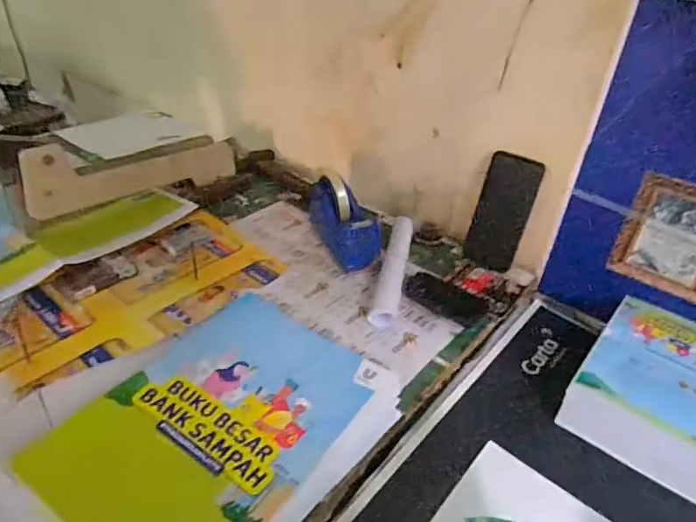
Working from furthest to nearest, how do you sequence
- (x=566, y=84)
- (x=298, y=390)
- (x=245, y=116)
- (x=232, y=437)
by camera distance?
(x=245, y=116) > (x=566, y=84) > (x=298, y=390) > (x=232, y=437)

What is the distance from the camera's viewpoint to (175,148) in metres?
0.928

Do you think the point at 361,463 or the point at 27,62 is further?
the point at 27,62

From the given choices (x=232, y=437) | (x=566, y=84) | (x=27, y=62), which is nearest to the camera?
(x=232, y=437)

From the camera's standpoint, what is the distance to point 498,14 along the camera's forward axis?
2.231 feet

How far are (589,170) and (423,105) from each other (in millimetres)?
271

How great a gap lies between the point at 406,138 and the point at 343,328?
358 mm

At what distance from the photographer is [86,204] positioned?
80.4 centimetres

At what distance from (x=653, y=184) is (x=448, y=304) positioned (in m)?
0.299

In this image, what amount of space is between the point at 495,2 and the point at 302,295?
480mm

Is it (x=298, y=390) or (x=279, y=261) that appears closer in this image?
(x=298, y=390)

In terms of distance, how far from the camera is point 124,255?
2.506 feet

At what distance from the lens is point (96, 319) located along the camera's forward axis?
0.648 meters

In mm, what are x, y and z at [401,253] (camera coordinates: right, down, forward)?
(83, -11, 777)

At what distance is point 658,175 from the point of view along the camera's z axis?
62.4 centimetres

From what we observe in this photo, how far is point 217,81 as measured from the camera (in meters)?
1.168

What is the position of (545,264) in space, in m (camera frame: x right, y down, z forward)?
(0.303, 0.006, 0.770)

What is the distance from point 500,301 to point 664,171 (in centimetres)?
25.7

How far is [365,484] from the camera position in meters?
0.502

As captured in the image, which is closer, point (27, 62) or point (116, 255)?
point (116, 255)

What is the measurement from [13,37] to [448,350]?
7.321 ft

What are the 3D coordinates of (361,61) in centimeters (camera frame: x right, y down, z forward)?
(2.2, -33.4, 83.6)

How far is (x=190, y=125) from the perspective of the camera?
139.8 centimetres
